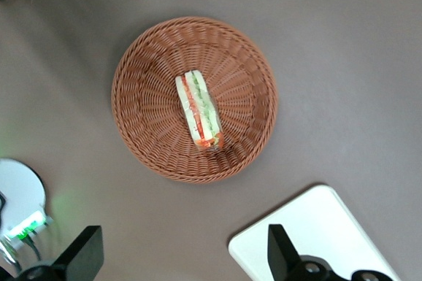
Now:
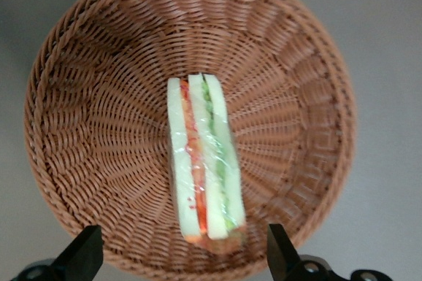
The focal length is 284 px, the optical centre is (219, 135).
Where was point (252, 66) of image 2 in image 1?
[216, 60]
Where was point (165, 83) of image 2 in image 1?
[174, 80]
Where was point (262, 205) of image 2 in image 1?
[242, 133]
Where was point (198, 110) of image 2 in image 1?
[192, 89]
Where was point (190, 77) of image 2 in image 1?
[185, 74]
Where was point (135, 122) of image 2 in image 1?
[164, 104]
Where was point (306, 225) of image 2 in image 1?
[262, 135]
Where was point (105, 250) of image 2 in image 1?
[165, 171]
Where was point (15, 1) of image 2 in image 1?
[92, 58]
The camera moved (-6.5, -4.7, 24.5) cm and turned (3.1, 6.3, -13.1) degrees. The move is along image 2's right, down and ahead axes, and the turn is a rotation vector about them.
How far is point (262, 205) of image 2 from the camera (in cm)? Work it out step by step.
Same point in image 1: (242, 133)
Lens distortion: small
Without the rotation = (242, 133) rotated by (-3.1, -6.3, 13.1) degrees = (209, 150)
Parallax in y = 150 - 205 = -55 px
Pixels from centre = 150 - 135 = 15 px
Depth = (focal length * move down - pixels from centre * move ahead) / parallax = (284 * (-4.7) - 15 * 24.5) / (-55) = (-1334.8 - 367.5) / (-55) = -1702.3 / (-55) = 31.0 cm
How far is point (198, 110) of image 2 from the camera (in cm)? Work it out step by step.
Same point in image 1: (192, 89)
Lens distortion: small
Without the rotation = (192, 89) rotated by (-3.1, -6.3, 13.1) degrees = (170, 95)
Parallax in x = 170 - 198 = -28 px
Pixels from centre = 170 - 219 = -49 px
Depth = (focal length * move right - pixels from centre * move ahead) / parallax = (284 * (-6.5) - (-49) * 24.5) / (-28) = (-1846 - (-1200.5)) / (-28) = -645.5 / (-28) = 23.1 cm
